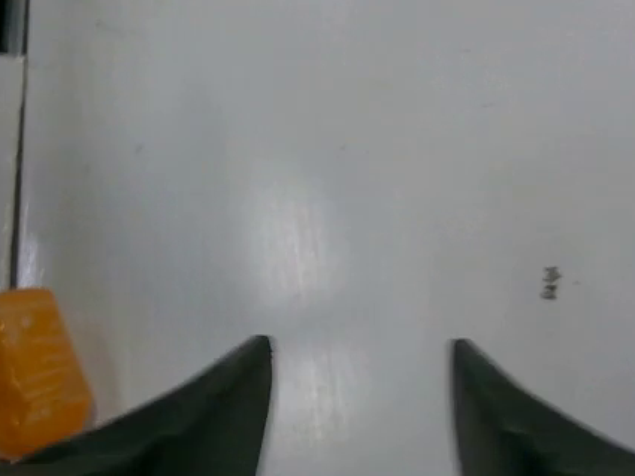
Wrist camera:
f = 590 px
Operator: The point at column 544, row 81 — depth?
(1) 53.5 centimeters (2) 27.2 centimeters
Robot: 1
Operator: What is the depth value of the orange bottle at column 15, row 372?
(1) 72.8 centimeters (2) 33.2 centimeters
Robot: 2
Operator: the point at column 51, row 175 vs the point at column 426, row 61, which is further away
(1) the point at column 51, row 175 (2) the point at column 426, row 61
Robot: 2
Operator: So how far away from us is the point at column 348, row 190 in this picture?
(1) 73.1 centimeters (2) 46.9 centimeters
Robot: 2
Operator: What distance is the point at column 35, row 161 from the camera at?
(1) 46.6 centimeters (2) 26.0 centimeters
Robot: 1
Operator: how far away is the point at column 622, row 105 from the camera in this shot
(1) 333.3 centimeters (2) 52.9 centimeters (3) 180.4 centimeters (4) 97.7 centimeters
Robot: 2
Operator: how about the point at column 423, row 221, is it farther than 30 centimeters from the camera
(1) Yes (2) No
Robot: 1
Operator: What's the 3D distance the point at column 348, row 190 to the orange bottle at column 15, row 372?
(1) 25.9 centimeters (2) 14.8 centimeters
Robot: 1
